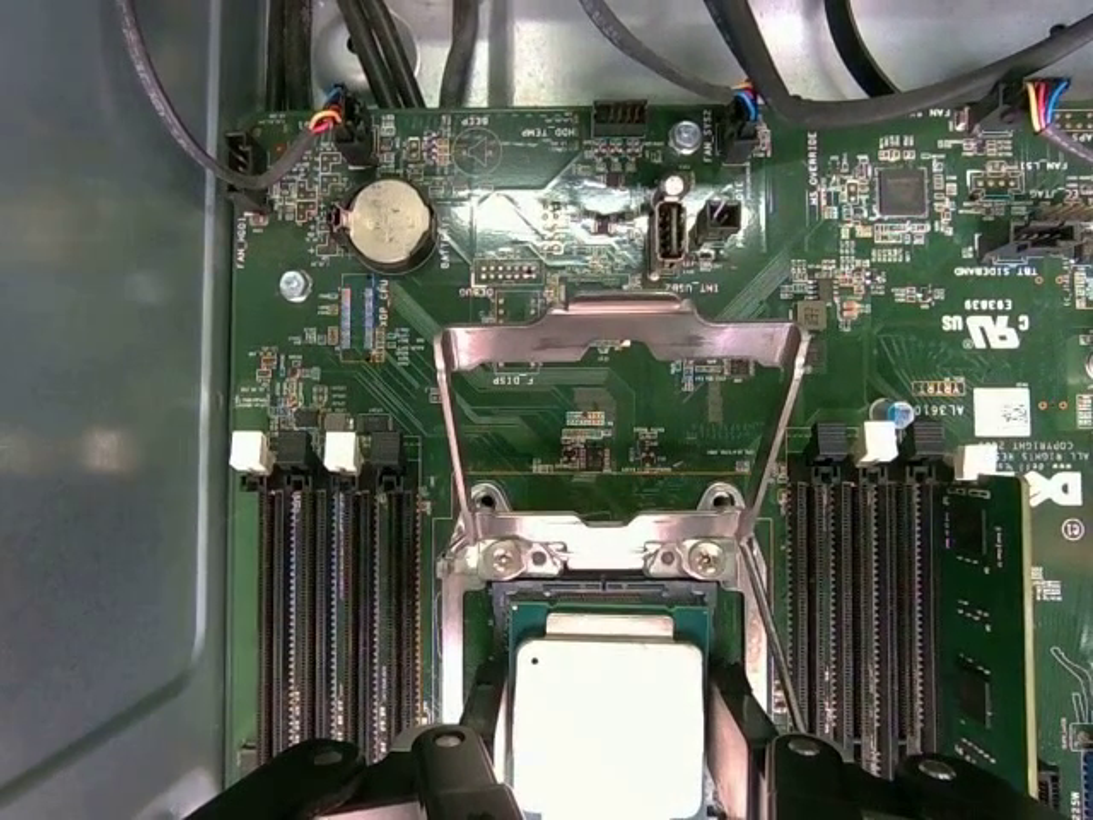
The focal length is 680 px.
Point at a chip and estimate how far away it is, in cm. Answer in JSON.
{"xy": [900, 187], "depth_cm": 16.1}
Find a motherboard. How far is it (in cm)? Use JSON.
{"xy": [924, 243], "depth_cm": 16.0}
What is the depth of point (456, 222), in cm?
16.4
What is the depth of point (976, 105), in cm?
15.9
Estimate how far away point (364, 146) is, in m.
0.158
